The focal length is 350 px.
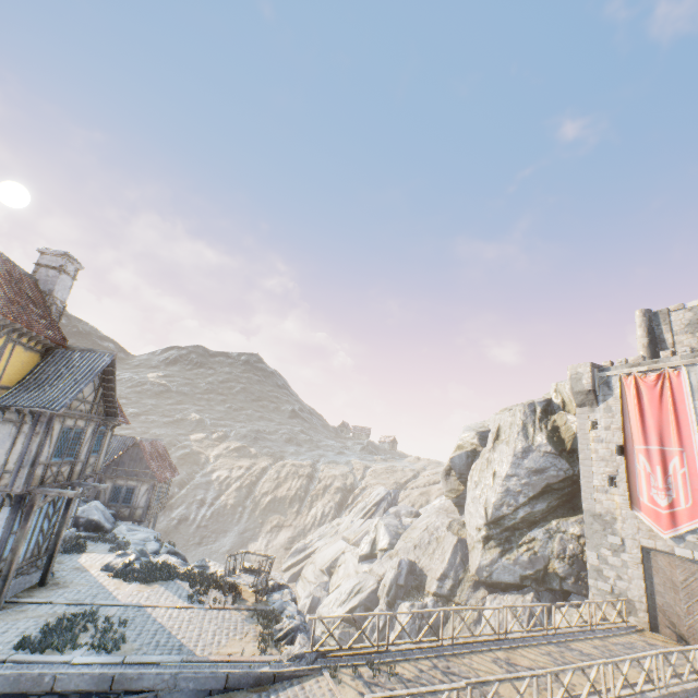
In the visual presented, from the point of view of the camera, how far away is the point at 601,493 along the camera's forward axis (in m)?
21.5

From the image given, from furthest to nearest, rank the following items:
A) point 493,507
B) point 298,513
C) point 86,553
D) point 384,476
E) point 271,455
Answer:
point 271,455 > point 384,476 > point 298,513 > point 493,507 > point 86,553

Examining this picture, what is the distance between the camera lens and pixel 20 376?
559 inches

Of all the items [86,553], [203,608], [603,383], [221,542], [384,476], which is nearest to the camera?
[203,608]

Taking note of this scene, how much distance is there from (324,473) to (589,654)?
56.6m

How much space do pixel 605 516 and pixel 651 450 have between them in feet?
15.8

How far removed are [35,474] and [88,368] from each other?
4547 mm

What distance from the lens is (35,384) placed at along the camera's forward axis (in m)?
14.3

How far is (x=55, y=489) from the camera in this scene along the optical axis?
1361 centimetres

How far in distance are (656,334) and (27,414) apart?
120ft

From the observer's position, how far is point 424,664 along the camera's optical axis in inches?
485

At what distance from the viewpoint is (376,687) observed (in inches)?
423

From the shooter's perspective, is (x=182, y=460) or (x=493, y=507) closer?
(x=493, y=507)

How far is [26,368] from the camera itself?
14.5 metres

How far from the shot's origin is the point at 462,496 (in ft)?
117

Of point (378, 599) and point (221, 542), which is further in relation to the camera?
point (221, 542)

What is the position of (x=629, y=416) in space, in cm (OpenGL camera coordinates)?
(1682, -402, -2091)

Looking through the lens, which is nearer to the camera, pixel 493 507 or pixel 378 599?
pixel 493 507

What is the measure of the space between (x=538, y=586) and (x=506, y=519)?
4.35 meters

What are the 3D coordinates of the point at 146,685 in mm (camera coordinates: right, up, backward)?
(-5838, -9708, -10070)

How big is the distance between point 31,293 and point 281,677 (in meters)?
18.2

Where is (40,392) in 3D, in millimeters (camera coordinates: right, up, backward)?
(-12373, -1730, -14016)

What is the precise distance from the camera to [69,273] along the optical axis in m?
18.0
